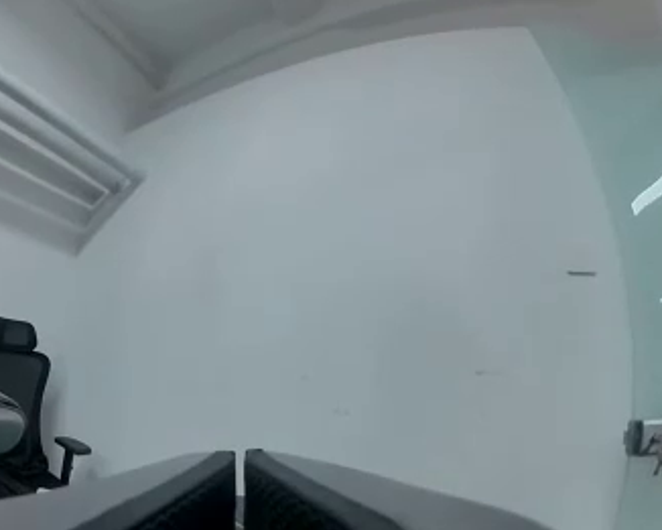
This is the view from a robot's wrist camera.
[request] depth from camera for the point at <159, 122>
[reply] Roughly 6 ft
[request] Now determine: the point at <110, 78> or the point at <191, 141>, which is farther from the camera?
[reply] The point at <110, 78>
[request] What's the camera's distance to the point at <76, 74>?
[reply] Roughly 5 ft
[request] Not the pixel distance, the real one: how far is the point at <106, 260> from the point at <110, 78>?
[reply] Roughly 5 ft
